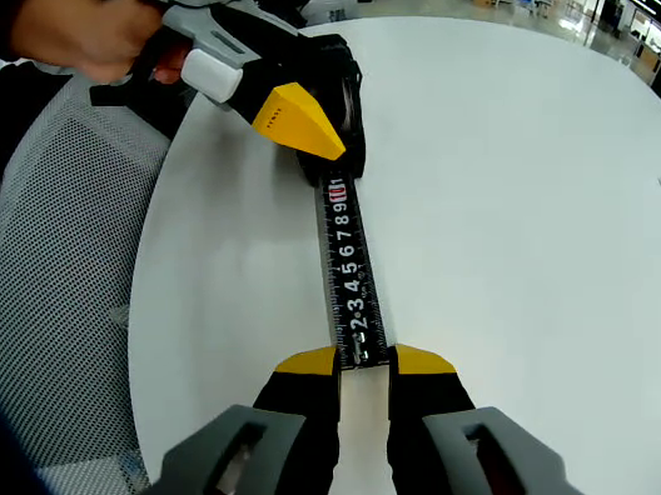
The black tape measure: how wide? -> approximately 0.022 m
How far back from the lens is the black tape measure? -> approximately 0.106 m
